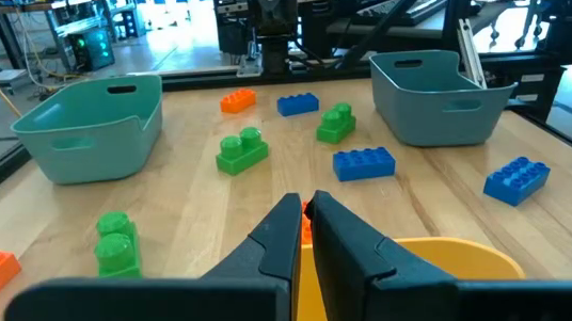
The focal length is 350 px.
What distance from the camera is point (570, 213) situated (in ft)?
1.065

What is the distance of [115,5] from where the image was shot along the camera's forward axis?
491.0 cm

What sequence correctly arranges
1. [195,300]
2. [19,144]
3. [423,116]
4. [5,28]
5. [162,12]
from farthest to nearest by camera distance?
[162,12], [5,28], [19,144], [423,116], [195,300]

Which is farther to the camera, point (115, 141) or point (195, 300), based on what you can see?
point (115, 141)

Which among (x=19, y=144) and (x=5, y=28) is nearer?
(x=19, y=144)

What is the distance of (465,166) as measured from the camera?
40.8 centimetres

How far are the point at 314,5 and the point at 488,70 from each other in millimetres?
440

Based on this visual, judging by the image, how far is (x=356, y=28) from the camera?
34.28 inches

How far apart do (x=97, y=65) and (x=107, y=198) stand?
16.256 ft

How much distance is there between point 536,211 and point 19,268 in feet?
1.548

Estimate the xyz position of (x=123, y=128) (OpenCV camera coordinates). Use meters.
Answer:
(-0.186, -0.037, 0.385)

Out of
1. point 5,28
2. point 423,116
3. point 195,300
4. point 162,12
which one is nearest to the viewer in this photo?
point 195,300

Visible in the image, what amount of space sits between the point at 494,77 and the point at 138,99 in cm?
72.0

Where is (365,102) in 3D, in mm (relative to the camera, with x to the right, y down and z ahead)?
(137, -100, 603)

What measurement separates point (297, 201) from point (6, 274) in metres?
0.315

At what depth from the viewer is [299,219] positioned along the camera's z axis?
86 millimetres

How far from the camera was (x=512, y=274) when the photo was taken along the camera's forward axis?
0.598ft

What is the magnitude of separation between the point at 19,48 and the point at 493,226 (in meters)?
5.466

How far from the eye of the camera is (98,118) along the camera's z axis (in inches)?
21.41

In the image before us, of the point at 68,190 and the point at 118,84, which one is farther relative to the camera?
the point at 118,84

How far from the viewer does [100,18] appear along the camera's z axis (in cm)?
475.3

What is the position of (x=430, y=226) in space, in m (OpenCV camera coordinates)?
(0.131, 0.060, 0.319)

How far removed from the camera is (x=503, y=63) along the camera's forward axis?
2.394ft
